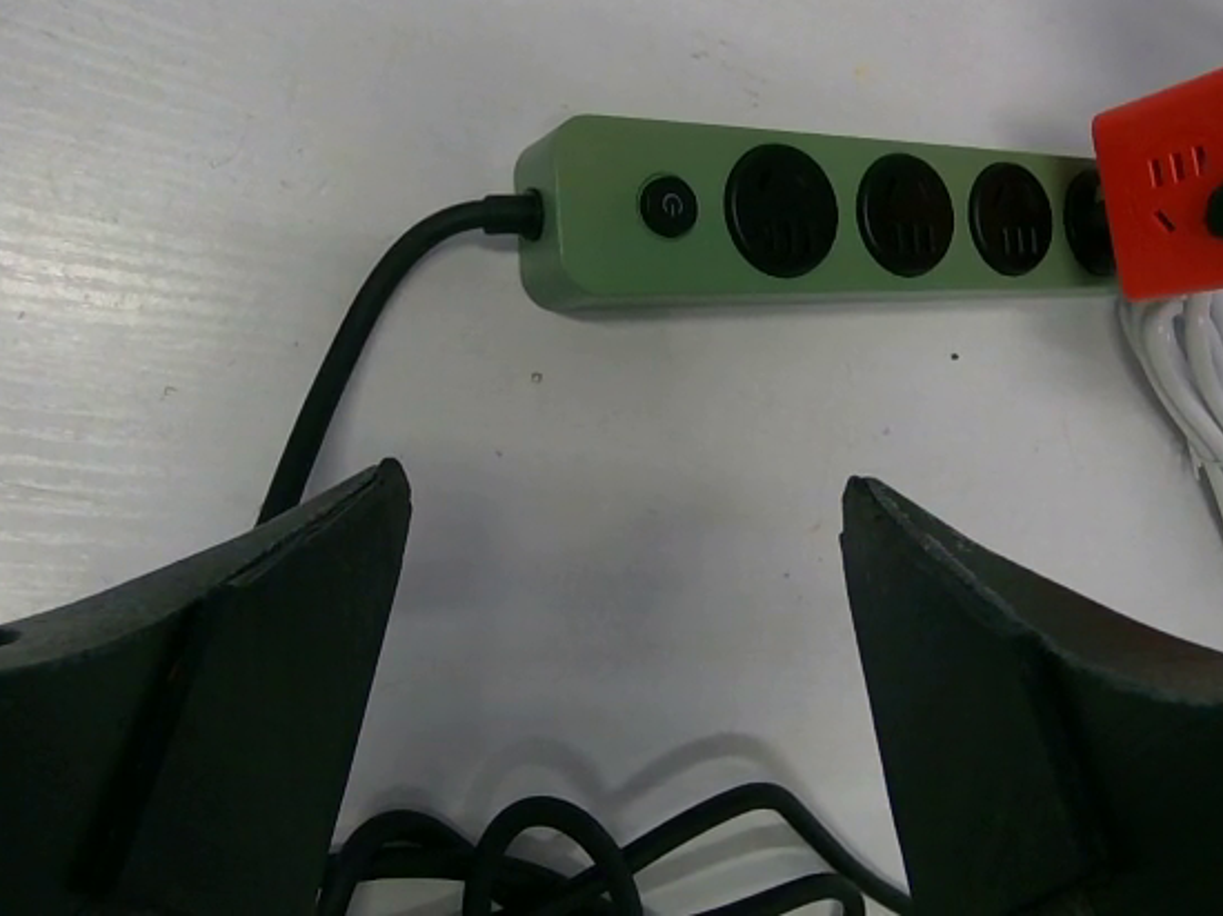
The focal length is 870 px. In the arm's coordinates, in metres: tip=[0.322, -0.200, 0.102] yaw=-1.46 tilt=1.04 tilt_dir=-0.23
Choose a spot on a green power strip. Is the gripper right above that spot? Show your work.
Green power strip: pixel (668, 214)
Where the gripper would land: (468, 475)
Error right in the image ≈ 0.040 m
Error up in the image ≈ 0.067 m
Image right, in the arm's axes = (cos(yaw), sin(yaw)) = (cos(-1.46), sin(-1.46)) = (0.111, -0.994)
Image up, in the arm's axes = (-sin(yaw), cos(yaw)) = (0.994, 0.111)
Move = error right × image right + error up × image up = 0.040 × (0.111, -0.994) + 0.067 × (0.994, 0.111) = (0.071, -0.032) m
Goal = tip + move = (0.322, -0.200) + (0.071, -0.032) = (0.393, -0.232) m
Length of the move = √(0.071² + (-0.032)²) = 0.078 m
Lined up (within 0.02 m)? 0.078 ≥ 0.02, so no
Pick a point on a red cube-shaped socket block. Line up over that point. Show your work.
Red cube-shaped socket block: pixel (1166, 147)
Where the gripper would land: (468, 475)
Error right in the image ≈ 0.174 m
Error up in the image ≈ 0.094 m
Image right, in the arm's axes = (cos(yaw), sin(yaw)) = (cos(-1.46), sin(-1.46)) = (0.111, -0.994)
Image up, in the arm's axes = (-sin(yaw), cos(yaw)) = (0.994, 0.111)
Move = error right × image right + error up × image up = 0.174 × (0.111, -0.994) + 0.094 × (0.994, 0.111) = (0.113, -0.163) m
Goal = tip + move = (0.322, -0.200) + (0.113, -0.163) = (0.435, -0.363) m
Length of the move = √(0.113² + (-0.163)²) = 0.198 m
Already lined up (within 0.02 m)? 0.198 ≥ 0.02, so no
